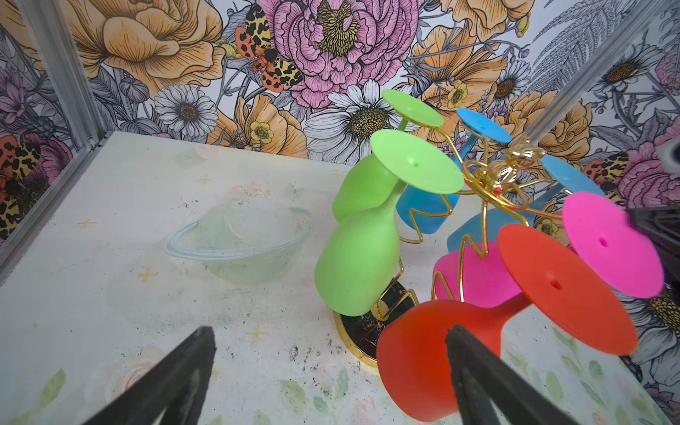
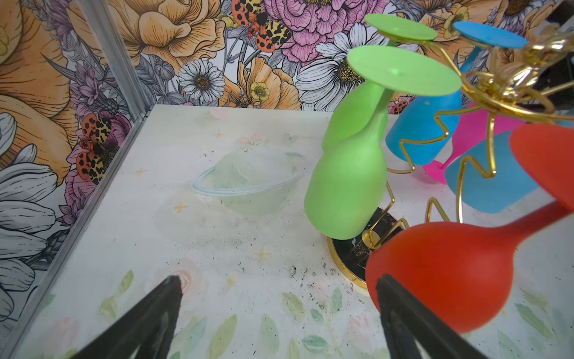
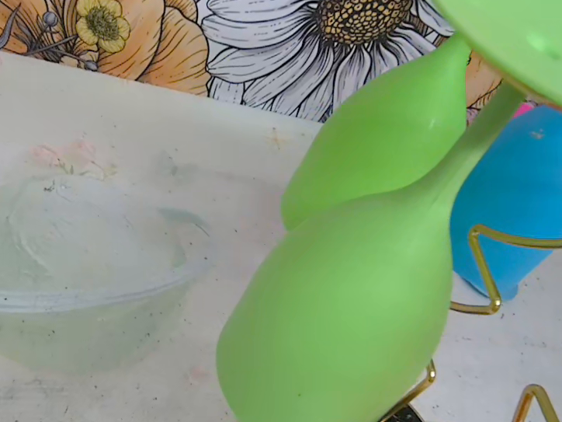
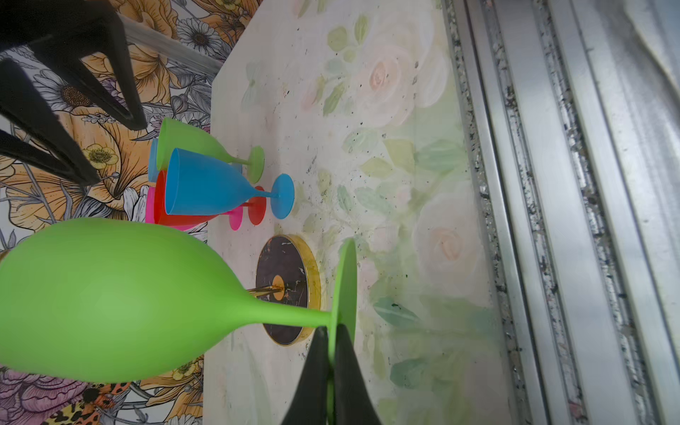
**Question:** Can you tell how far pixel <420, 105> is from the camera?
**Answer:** about 24.8 cm

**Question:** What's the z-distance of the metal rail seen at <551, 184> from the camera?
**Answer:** about 17.1 cm

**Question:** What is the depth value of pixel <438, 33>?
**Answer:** about 24.0 cm

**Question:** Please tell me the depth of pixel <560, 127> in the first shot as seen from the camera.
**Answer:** about 73.5 cm

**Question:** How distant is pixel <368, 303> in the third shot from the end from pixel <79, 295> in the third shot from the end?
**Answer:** about 44.2 cm

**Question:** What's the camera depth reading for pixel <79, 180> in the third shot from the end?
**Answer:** about 42.0 cm

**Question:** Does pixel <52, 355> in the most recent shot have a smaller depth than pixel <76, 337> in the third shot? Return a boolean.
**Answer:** true

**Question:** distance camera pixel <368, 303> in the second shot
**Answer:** about 32.6 cm

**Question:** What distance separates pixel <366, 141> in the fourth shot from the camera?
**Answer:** about 29.6 cm

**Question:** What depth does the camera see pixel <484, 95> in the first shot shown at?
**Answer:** about 67.5 cm

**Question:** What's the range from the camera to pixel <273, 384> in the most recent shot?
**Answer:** about 39.8 cm

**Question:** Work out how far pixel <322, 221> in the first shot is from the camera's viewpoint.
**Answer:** about 53.8 cm

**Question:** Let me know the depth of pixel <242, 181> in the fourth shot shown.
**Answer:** about 35.2 cm

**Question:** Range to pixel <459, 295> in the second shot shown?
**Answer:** about 13.6 cm

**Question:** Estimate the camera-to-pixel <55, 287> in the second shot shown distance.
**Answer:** about 30.2 cm

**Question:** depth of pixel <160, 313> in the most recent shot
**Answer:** about 9.0 cm

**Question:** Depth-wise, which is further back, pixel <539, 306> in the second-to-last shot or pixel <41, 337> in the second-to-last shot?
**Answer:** pixel <539, 306> in the second-to-last shot

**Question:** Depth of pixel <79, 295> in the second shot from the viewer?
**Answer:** about 29.9 cm

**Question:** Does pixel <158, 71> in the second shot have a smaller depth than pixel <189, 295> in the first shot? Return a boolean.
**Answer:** false

